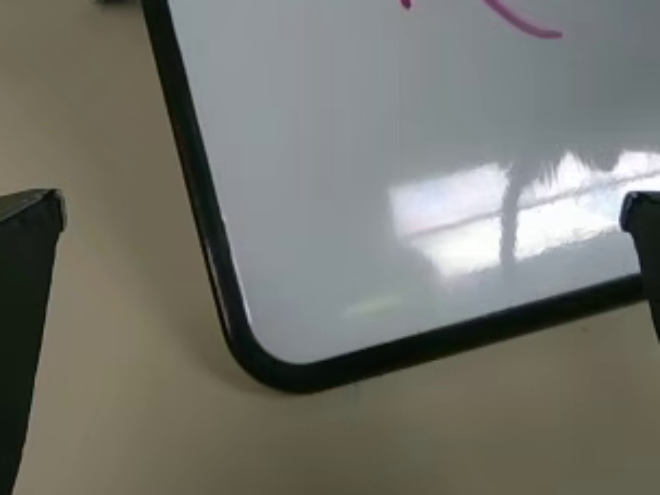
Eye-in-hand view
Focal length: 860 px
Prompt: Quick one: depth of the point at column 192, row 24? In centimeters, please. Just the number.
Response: 19.2

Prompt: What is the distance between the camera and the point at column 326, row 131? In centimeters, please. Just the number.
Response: 19.3

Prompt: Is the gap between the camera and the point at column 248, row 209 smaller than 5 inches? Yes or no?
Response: No.

